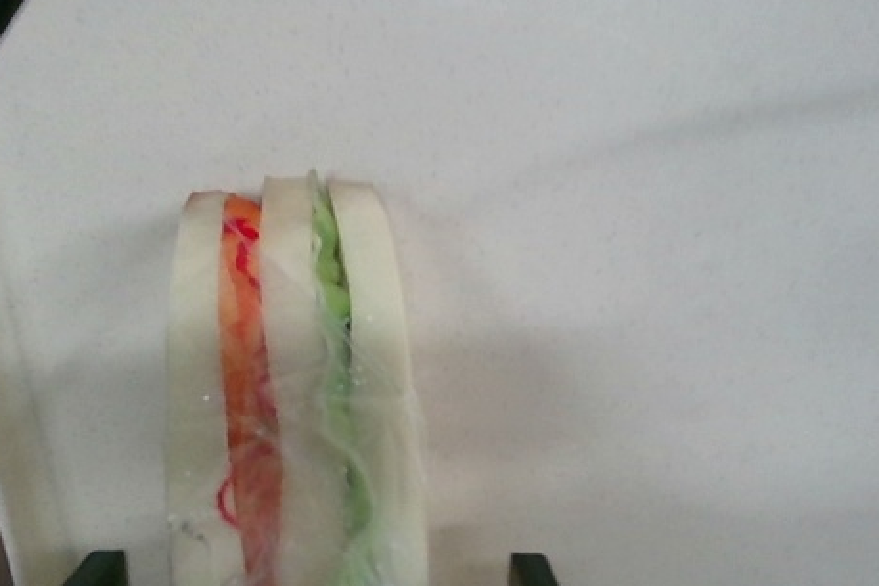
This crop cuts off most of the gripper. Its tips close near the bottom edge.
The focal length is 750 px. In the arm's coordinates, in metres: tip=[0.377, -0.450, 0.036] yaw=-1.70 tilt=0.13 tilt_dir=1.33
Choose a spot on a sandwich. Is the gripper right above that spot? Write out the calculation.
Sandwich: at (299, 477)
Going straight down, the gripper lands at: (323, 571)
Gap right in the picture ≈ -0.001 m
Gap up in the picture ≈ 0.025 m
Picture right, in the arm's axes = (cos(yaw), sin(yaw)) = (cos(-1.70), sin(-1.70)) = (-0.129, -0.992)
Picture up, in the arm's axes = (-sin(yaw), cos(yaw)) = (0.992, -0.129)
Move = gap right × picture right + gap up × picture up = -0.001 × (-0.129, -0.992) + 0.025 × (0.992, -0.129) = (0.025, -0.002) m
Goal = tip + move = (0.377, -0.450) + (0.025, -0.002) = (0.402, -0.452) m
Length of the move = √(0.025² + (-0.002)²) = 0.025 m
Lined up (within 0.02 m)? 0.025 ≥ 0.02, so no
